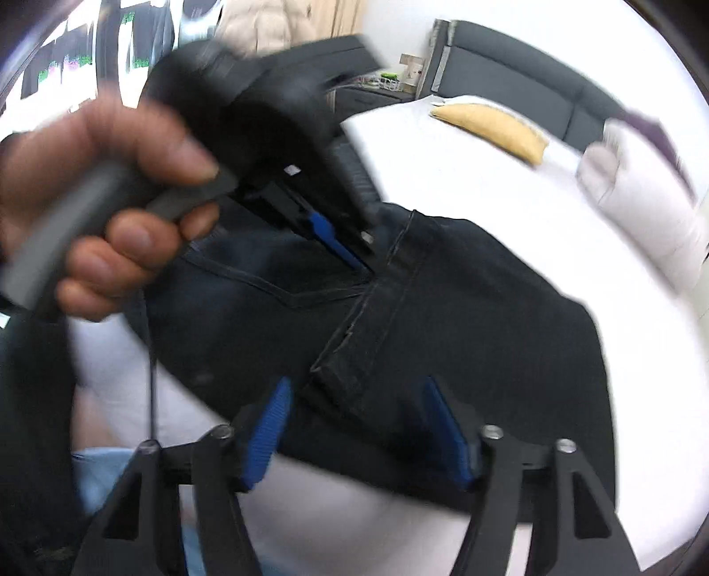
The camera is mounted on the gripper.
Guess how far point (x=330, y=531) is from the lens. Close to 111 mm.
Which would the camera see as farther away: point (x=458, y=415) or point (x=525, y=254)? Point (x=525, y=254), it's more distant.
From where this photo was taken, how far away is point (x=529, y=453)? 66 mm, roughly.
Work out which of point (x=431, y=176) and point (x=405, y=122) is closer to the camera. It's point (x=431, y=176).
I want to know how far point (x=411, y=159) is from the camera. It's about 436 mm away.
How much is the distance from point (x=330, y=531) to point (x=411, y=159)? About 522 mm, straight-line.
